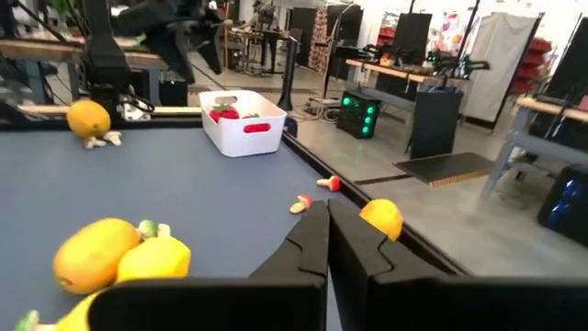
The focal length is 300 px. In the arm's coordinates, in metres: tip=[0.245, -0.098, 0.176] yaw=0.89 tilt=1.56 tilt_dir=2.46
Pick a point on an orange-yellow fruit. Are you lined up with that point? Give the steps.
Orange-yellow fruit: at (88, 256)
Where the gripper would land, going straight down: below the image
Gap right in the image: about -0.170 m
Gap up in the image: about 0.113 m
Image right, in the arm's axes = (cos(yaw), sin(yaw)) = (cos(0.89), sin(0.89)) = (0.629, 0.777)
Image up, in the arm's axes = (-sin(yaw), cos(yaw)) = (-0.777, 0.629)
Move = gap right * image right + gap up * image up = -0.170 * (0.629, 0.777) + 0.113 * (-0.777, 0.629) = (-0.195, -0.061) m
New position = tip + move = (0.245, -0.098) + (-0.195, -0.061) = (0.050, -0.159) m
Length of the move = sqrt((-0.195)^2 + (-0.061)^2) = 0.204 m
Lined up (within 0.02 m)? 0.204 >= 0.02, so no
